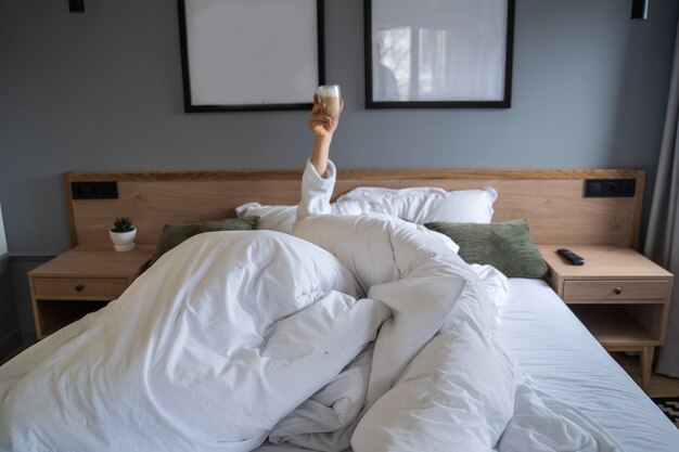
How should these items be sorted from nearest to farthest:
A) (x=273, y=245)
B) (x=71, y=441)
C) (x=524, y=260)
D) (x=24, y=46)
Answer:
1. (x=71, y=441)
2. (x=273, y=245)
3. (x=524, y=260)
4. (x=24, y=46)

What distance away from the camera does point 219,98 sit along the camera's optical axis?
2.57 metres

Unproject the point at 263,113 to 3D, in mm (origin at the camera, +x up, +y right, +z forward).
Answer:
(534, -362, 2580)

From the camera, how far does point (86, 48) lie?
2559 millimetres

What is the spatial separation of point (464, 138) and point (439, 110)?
176 mm

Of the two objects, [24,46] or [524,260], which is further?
[24,46]

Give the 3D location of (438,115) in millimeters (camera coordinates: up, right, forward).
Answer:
(514, 461, 2531)

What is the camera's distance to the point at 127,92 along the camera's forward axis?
259 cm

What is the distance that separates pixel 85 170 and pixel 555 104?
2262 millimetres

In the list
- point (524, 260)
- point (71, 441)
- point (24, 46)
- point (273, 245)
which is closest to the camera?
point (71, 441)

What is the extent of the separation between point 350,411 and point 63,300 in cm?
201

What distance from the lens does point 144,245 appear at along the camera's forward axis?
8.89ft

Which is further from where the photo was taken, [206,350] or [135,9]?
[135,9]

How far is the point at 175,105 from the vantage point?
8.52ft

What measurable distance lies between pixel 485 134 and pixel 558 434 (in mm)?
1711

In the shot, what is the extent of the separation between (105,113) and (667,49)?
102 inches

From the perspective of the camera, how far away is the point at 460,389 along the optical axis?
102 cm

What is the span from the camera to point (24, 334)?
2.87 m

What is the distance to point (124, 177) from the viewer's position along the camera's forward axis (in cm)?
264

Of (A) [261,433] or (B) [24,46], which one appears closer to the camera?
(A) [261,433]

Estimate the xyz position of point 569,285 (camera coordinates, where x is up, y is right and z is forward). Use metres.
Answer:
(-0.24, 0.91, 2.16)

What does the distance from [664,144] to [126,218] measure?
2.50 meters

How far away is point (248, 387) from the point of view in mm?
1075
